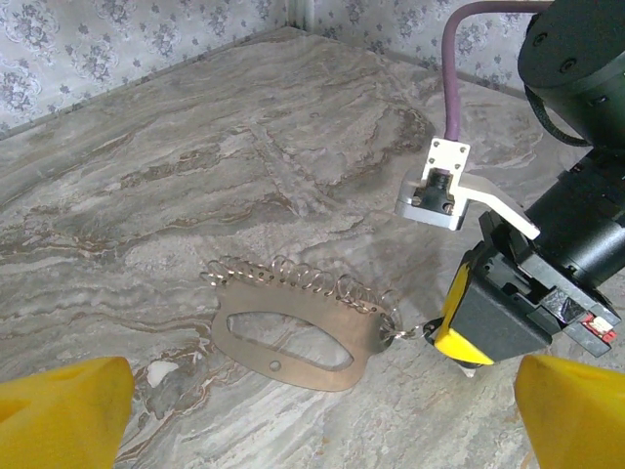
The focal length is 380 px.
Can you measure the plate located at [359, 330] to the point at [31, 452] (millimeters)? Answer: 252
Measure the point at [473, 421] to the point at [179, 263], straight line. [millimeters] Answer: 265
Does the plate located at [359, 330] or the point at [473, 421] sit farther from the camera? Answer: plate located at [359, 330]
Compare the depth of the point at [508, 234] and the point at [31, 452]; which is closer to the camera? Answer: point at [31, 452]
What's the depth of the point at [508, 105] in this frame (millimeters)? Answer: 544
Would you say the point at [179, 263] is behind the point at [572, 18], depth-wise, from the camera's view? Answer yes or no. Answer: yes
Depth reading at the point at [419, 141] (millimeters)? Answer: 480
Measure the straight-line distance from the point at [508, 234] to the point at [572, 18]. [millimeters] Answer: 116
